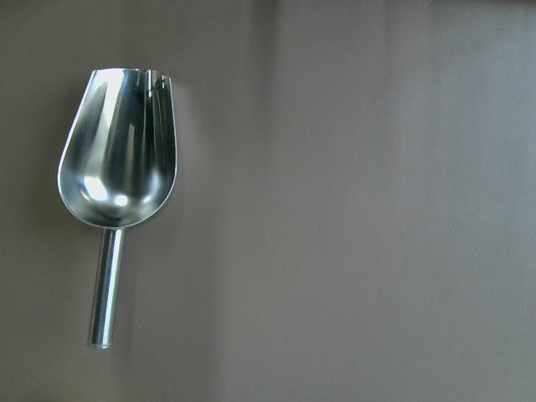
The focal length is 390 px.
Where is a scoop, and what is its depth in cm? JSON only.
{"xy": [115, 172], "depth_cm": 33.3}
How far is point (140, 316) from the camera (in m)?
0.359
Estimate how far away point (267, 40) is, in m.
0.353
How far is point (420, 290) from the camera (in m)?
0.356
